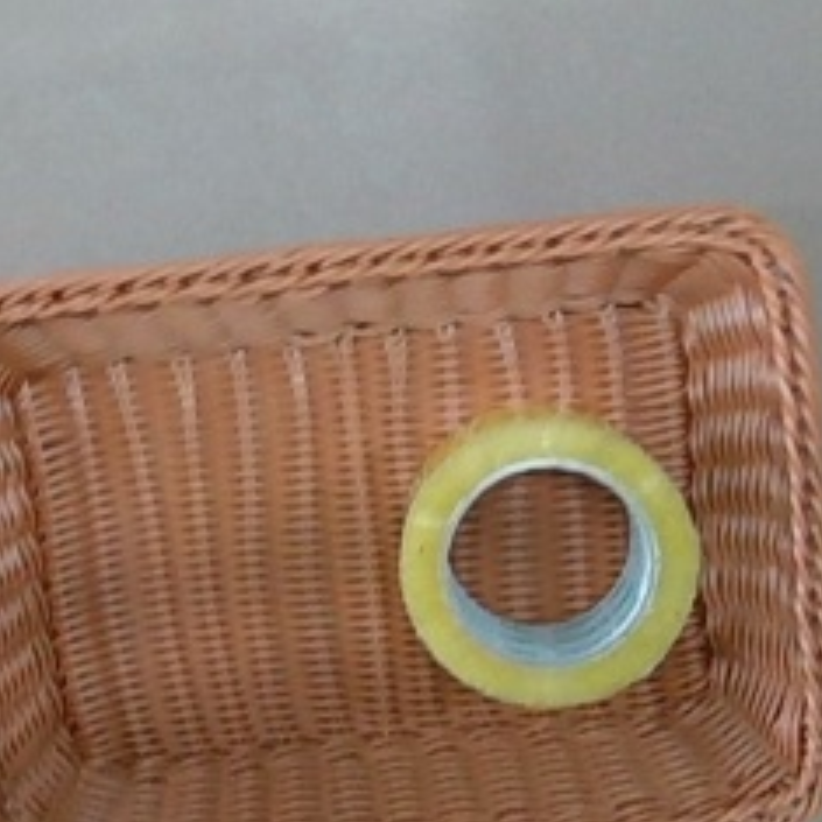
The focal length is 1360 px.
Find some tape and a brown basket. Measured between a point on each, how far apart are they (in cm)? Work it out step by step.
Tape: pixel (536, 666), depth ≈ 52.1 cm
Brown basket: pixel (162, 459), depth ≈ 56.4 cm
Difference across the image ≈ 16.7 cm
Depth difference = 56.4 - 52.1 = 4.3 cm
Straight-line distance = √(difference across the image² + depth difference²) = √(16.7² + 4.3²) = 17.2 cm
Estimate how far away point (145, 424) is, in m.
0.56
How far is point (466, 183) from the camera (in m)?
0.56
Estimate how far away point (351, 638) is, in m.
0.57
